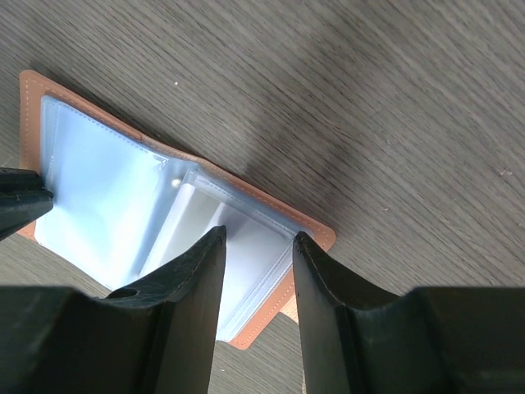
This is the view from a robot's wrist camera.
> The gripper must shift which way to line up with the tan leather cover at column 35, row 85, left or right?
left
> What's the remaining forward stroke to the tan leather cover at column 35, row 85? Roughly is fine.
5 cm
